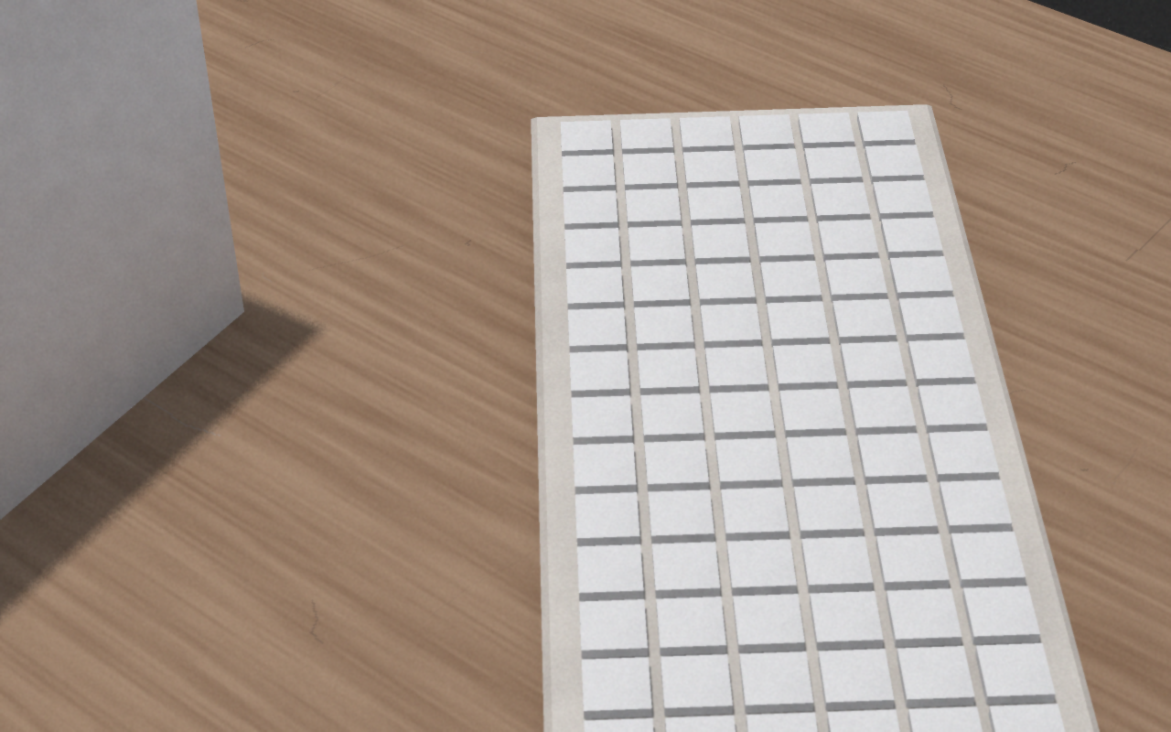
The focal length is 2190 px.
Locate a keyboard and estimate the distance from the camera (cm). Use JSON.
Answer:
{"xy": [779, 437], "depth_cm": 58.9}

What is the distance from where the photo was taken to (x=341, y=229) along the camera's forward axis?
0.687 meters

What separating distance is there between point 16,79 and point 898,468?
0.245 metres

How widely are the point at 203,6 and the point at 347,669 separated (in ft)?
1.069

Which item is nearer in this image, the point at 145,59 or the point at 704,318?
the point at 145,59

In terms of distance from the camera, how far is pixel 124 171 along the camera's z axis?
58.5cm

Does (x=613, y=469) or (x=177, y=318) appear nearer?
(x=613, y=469)

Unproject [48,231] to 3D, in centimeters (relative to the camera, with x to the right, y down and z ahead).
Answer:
(-13.9, -3.5, 56.7)

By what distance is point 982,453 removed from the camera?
0.579 meters

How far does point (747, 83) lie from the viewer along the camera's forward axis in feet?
2.443

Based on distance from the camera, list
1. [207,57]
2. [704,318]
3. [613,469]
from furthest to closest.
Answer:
[207,57] → [704,318] → [613,469]

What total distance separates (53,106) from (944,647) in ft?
0.848

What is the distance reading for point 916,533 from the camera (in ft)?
1.838

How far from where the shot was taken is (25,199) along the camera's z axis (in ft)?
1.821

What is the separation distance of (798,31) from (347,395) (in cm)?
23.8

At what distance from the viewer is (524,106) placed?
0.737 meters

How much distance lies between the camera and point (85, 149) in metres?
0.568

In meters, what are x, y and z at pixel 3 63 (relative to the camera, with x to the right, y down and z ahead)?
(-0.141, -0.073, 0.531)
